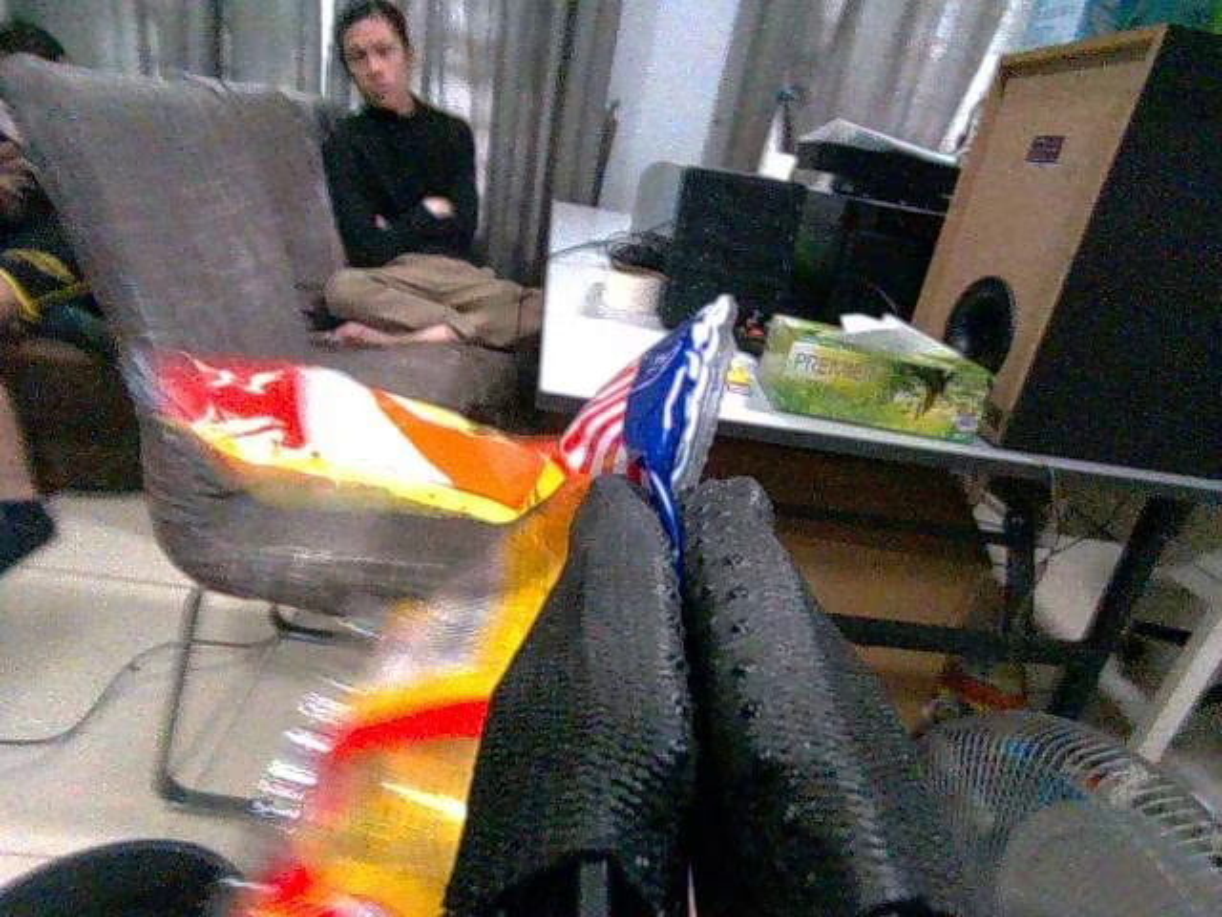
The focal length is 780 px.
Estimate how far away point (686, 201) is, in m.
0.893
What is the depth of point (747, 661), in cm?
6.3
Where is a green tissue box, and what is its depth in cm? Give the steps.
Pixel: (875, 373)
Edges: (764, 351), (988, 391)
Apparent size = sqrt((988 - 764)^2 + (391 - 351)^2) = 228 px
Physical size ≈ 20.5 cm
Depth = focal length * physical size / apparent size = 780 * 20.5 / 228 = 70.1 cm
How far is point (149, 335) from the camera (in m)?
0.786
